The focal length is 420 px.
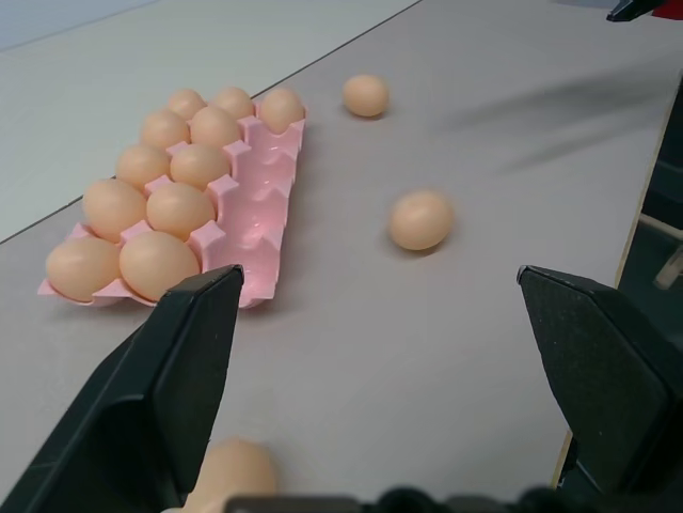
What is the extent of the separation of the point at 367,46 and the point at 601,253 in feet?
1.330

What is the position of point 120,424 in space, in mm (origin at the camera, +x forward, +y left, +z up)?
(59, 31, -23)

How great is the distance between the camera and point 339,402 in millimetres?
215

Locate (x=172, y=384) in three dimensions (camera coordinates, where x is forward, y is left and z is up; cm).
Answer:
(6.3, 2.6, -1.9)

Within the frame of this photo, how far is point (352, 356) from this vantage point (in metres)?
0.233

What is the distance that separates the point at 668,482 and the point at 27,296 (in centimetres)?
32.2

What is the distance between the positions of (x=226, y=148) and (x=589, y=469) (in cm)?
30.3

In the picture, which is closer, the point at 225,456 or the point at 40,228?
the point at 225,456

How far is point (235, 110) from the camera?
359 mm

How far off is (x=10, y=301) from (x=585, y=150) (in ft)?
1.504

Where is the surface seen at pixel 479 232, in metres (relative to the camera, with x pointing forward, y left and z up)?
(0.299, -0.098, 0.019)

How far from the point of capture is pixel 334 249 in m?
0.290

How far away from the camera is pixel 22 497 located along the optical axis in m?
0.050

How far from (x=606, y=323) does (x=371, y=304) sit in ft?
0.616

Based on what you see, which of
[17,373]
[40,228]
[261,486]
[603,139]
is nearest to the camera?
[261,486]

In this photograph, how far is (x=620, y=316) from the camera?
7.2cm

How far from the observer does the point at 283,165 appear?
0.317 metres

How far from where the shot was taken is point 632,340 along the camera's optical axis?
0.220ft

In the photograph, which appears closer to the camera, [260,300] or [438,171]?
[260,300]

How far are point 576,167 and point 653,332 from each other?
13.10 inches

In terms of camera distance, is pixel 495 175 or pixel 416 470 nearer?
pixel 416 470

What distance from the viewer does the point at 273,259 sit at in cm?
25.3

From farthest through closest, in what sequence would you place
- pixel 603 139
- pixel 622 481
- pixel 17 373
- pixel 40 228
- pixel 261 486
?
pixel 603 139, pixel 40 228, pixel 17 373, pixel 261 486, pixel 622 481
